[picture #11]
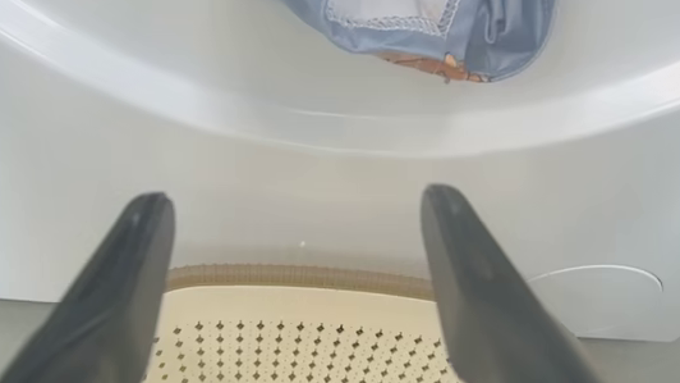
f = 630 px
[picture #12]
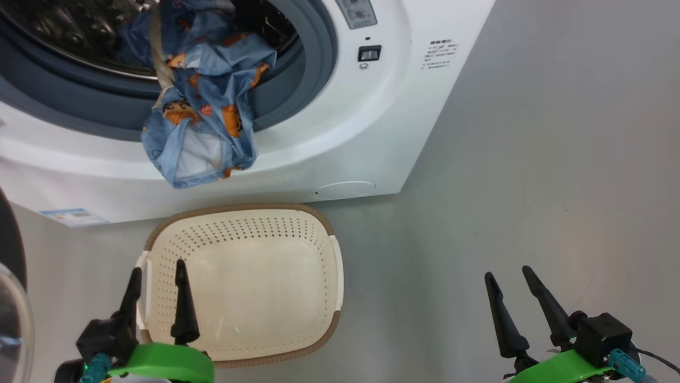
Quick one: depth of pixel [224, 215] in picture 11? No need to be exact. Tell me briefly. About 14 inches from the camera.
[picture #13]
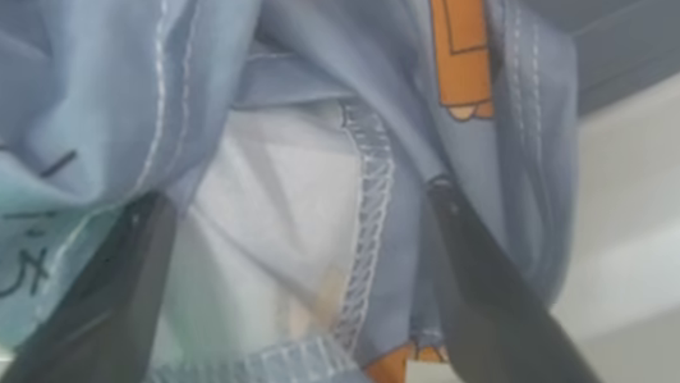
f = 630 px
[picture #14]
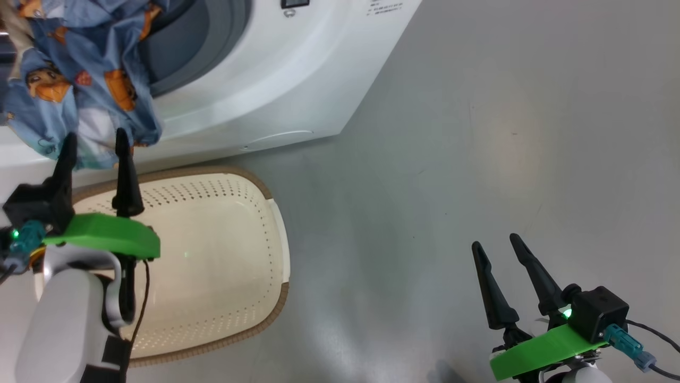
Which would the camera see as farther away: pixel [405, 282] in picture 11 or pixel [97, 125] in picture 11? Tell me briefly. Pixel [405, 282] in picture 11, I'd say.
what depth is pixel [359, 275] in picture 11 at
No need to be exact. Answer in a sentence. Its depth is about 14 inches.
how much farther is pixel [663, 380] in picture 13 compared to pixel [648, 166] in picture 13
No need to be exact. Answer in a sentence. Pixel [663, 380] in picture 13 is 4 inches farther back.
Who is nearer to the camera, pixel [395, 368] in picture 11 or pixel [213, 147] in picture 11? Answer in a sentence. The nearer one is pixel [213, 147] in picture 11.
